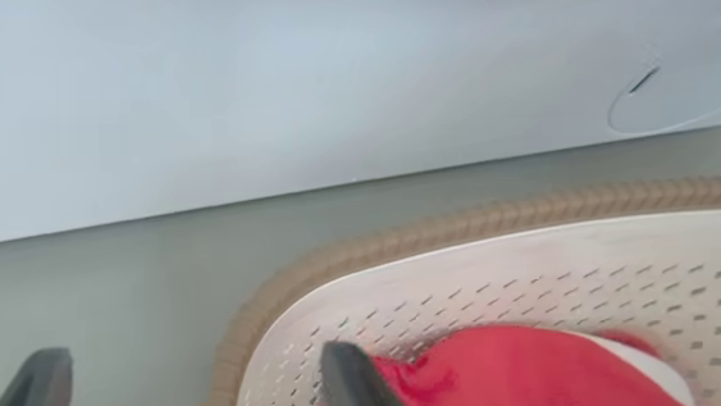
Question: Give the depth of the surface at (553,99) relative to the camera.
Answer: 34.4 cm

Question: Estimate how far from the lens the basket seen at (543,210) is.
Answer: 23.2 cm

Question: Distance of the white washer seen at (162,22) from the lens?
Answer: 20.8 cm

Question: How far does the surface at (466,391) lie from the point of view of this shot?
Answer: 26.2 cm

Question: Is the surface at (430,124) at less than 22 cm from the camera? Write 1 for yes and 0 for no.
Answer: 0

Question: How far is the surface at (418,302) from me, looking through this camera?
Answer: 25.2 cm

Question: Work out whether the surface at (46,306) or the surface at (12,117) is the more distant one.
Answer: the surface at (46,306)

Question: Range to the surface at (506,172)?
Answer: 40.8 cm

